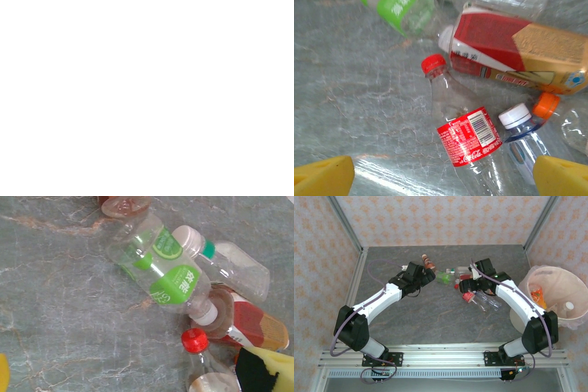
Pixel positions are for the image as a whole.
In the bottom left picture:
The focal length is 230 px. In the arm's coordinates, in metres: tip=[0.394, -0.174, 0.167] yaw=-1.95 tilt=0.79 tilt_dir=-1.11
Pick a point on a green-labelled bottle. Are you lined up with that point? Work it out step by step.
Green-labelled bottle: at (165, 268)
Spot straight below the gripper: (34, 326)
Offset right in the picture: about 0.114 m
Offset up in the picture: about 0.054 m
Picture right, in the arm's axes = (cos(yaw), sin(yaw)) = (cos(-1.95), sin(-1.95)) = (-0.370, -0.929)
Picture up, in the arm's axes = (-sin(yaw), cos(yaw)) = (0.929, -0.370)
Move = offset right * picture right + offset up * picture up = 0.114 * (-0.370, -0.929) + 0.054 * (0.929, -0.370) = (0.008, -0.126) m
New position = tip + move = (0.394, -0.174) + (0.008, -0.126) = (0.402, -0.300) m
Distance to move = sqrt(0.008^2 + (-0.126)^2) = 0.126 m
Lined up (within 0.02 m)? 0.126 >= 0.02, so no
